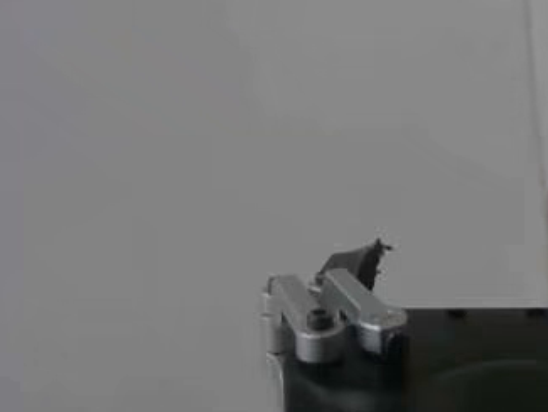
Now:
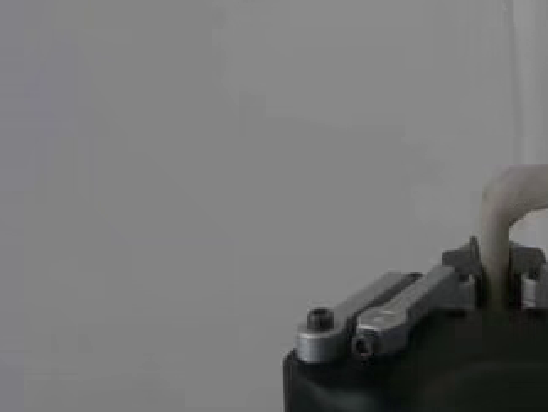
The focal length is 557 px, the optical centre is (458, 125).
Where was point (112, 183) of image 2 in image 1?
[135, 216]
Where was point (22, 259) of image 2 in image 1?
[45, 291]
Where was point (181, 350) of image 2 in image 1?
[197, 384]
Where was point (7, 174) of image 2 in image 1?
[35, 208]
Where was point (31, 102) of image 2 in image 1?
[61, 137]
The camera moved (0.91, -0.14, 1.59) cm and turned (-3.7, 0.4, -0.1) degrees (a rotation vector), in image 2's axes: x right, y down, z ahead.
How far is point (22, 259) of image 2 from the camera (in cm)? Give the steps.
In image 1: (45, 291)
Lens distortion: too large to triangulate
Depth by eye ~ 49.1 cm
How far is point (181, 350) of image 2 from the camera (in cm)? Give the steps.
In image 1: (197, 384)
Lens distortion: small
Without the rotation = (197, 384) rotated by (3.7, -0.4, 0.1) degrees = (199, 342)
Shift in x = 199 - 181 = 18 px
Pixels from centre = 199 - 458 = -259 px
Depth = (focal length * move right - pixels from centre * move ahead) / shift = (557 * 0.91 - (-259) * 1.59) / 18 = (506.87 - (-411.81)) / 18 = 918.68 / 18 = 51.0 cm
